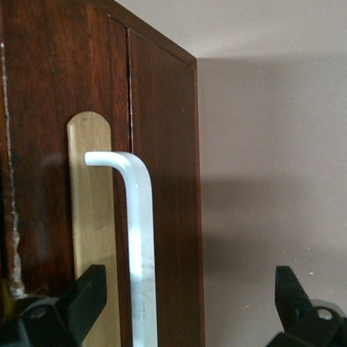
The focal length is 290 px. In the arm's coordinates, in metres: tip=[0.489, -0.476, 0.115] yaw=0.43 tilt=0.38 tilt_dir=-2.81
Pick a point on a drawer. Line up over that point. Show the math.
Drawer: pixel (58, 138)
Spot straight below the gripper: (246, 229)
Error right in the picture: about -0.048 m
Error up in the picture: about 0.080 m
Picture right, in the arm's axes = (cos(yaw), sin(yaw)) = (cos(0.43), sin(0.43)) = (0.909, 0.417)
Picture up, in the arm's axes = (-sin(yaw), cos(yaw)) = (-0.417, 0.909)
Move = error right * picture right + error up * picture up = -0.048 * (0.909, 0.417) + 0.080 * (-0.417, 0.909) = (-0.077, 0.053) m
New position = tip + move = (0.489, -0.476) + (-0.077, 0.053) = (0.412, -0.423) m
Distance to move = sqrt((-0.077)^2 + 0.053^2) = 0.093 m
Lined up before the move (within 0.02 m)? 0.093 >= 0.02, so no
